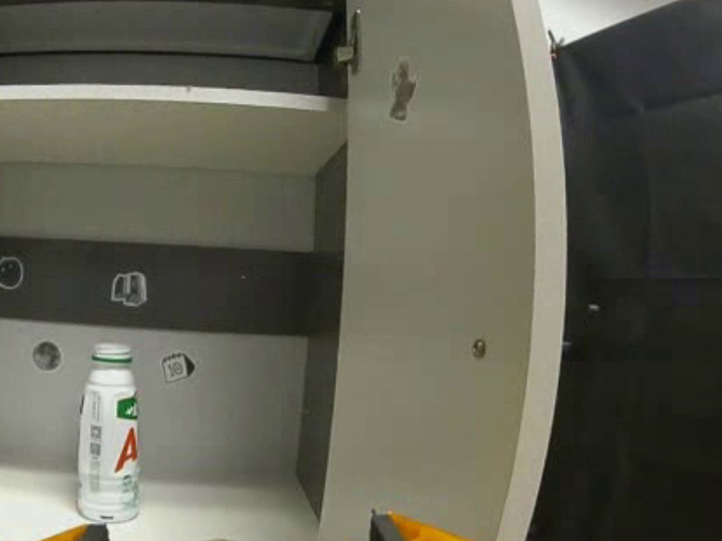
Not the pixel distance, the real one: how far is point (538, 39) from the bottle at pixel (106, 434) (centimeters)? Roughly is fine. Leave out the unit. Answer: 51
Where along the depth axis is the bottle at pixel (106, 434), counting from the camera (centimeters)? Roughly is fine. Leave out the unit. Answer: 47
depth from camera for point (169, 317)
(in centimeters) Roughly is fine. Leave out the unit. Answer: 68
